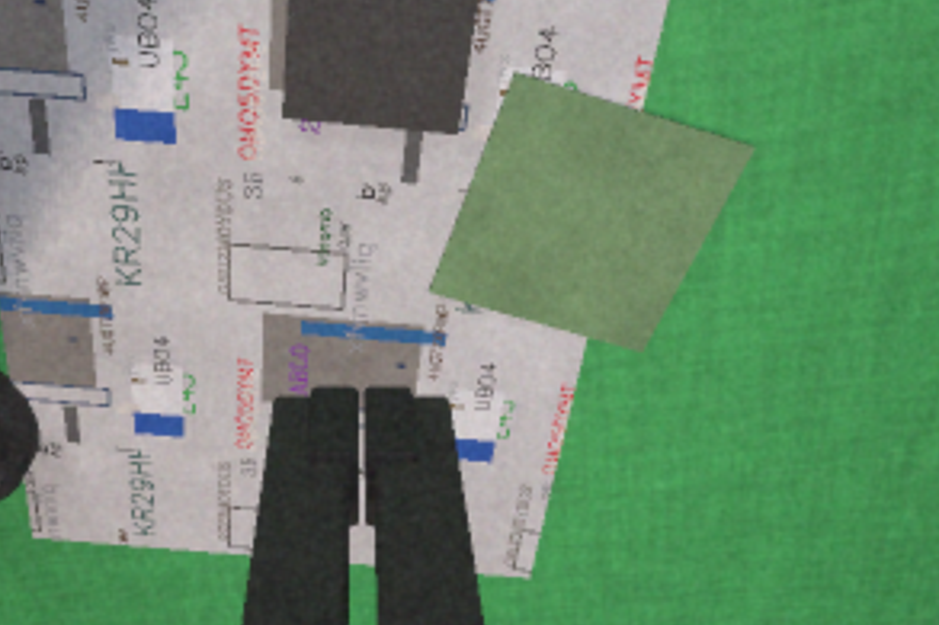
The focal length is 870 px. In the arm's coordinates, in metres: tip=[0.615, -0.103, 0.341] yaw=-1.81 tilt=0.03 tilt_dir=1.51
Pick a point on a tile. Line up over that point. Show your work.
Tile: at (379, 30)
Going straight down, the gripper lands at: (379, 45)
Error right in the picture: about 0.000 m
Error up in the picture: about 0.006 m
Picture right, in the arm's axes = (cos(yaw), sin(yaw)) = (cos(-1.81), sin(-1.81)) = (-0.237, -0.972)
Picture up, in the arm's axes = (-sin(yaw), cos(yaw)) = (0.972, -0.237)
Move = error right * picture right + error up * picture up = 0.000 * (-0.237, -0.972) + 0.006 * (0.972, -0.237) = (0.006, -0.001) m
Target = tip + move = (0.615, -0.103) + (0.006, -0.001) = (0.621, -0.104) m
Length of the move = sqrt(0.006^2 + (-0.001)^2) = 0.006 m
Lined up before the move (within 0.02 m)? 0.006 < 0.02, so yes
